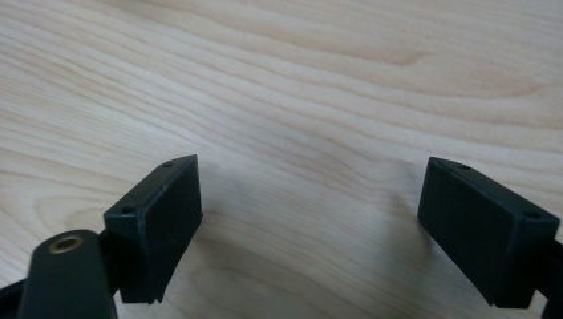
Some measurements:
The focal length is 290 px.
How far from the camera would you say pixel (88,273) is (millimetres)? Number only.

51

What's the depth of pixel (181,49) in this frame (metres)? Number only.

0.142

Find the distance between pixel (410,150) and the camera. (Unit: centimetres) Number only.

11.6

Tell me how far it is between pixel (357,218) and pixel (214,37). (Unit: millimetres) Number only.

111

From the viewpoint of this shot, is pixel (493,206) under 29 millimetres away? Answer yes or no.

No

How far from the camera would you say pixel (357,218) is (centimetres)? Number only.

10.4

